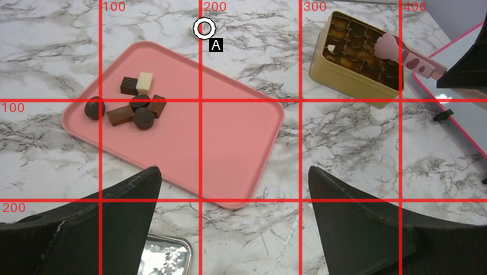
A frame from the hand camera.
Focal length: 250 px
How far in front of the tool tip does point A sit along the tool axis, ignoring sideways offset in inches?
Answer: 16.4 in
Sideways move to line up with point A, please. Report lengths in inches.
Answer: left by 2.9 in
